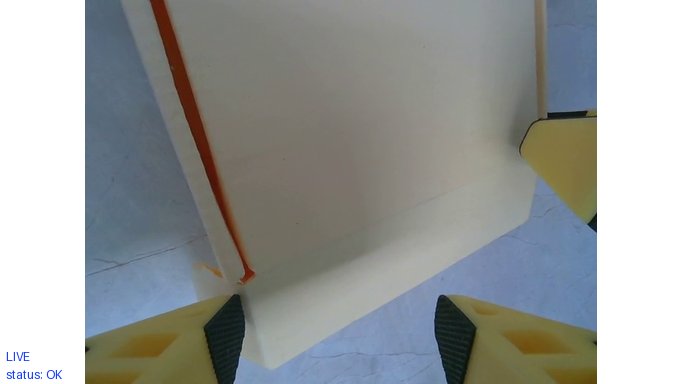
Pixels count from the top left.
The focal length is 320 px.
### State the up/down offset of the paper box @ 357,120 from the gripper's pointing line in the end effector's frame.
up 5.0 cm

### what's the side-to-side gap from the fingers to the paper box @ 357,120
right 0.6 cm

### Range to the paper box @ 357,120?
~9.8 cm

